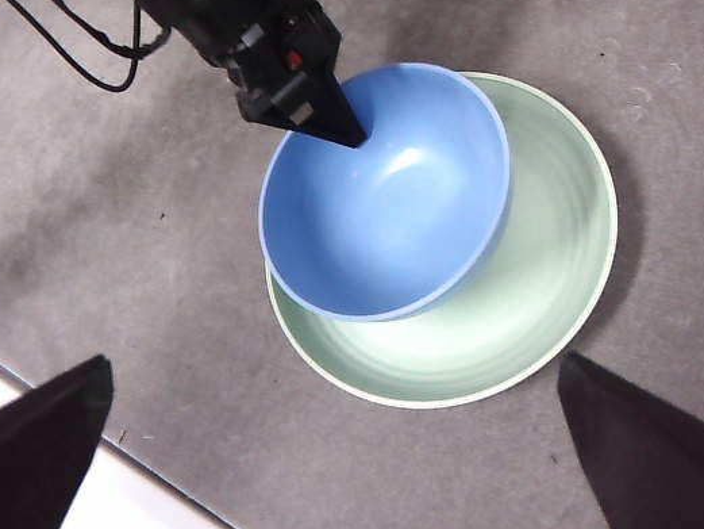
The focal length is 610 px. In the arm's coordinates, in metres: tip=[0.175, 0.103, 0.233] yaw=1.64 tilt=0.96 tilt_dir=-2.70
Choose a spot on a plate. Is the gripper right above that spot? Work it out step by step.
Plate: pixel (541, 296)
Spot straight below the gripper: (535, 482)
Offset right in the image ≈ 0.017 m
Offset up in the image ≈ 0.088 m
Image right, in the arm's axes = (cos(yaw), sin(yaw)) = (cos(1.64), sin(1.64)) = (-0.069, 0.998)
Image up, in the arm's axes = (-sin(yaw), cos(yaw)) = (-0.998, -0.069)
Move = offset right × image right + offset up × image up = 0.017 × (-0.069, 0.998) + 0.088 × (-0.998, -0.069) = (-0.089, 0.011) m
New position = tip + move = (0.175, 0.103) + (-0.089, 0.011) = (0.086, 0.114) m
Length of the move = √((-0.089)² + 0.011²) = 0.090 m
Lined up (within 0.02 m)? 0.090 ≥ 0.02, so no
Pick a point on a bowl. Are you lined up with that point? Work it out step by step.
Bowl: pixel (384, 196)
Spot straight below the gripper: (535, 482)
Offset right in the image ≈ -0.058 m
Offset up in the image ≈ 0.153 m
Image right, in the arm's axes = (cos(yaw), sin(yaw)) = (cos(1.64), sin(1.64)) = (-0.069, 0.998)
Image up, in the arm's axes = (-sin(yaw), cos(yaw)) = (-0.998, -0.069)
Move = offset right × image right + offset up × image up = -0.058 × (-0.069, 0.998) + 0.153 × (-0.998, -0.069) = (-0.149, -0.068) m
New position = tip + move = (0.175, 0.103) + (-0.149, -0.068) = (0.026, 0.035) m
Length of the move = √((-0.149)² + (-0.068)²) = 0.164 m
Lined up (within 0.02 m)? 0.164 ≥ 0.02, so no
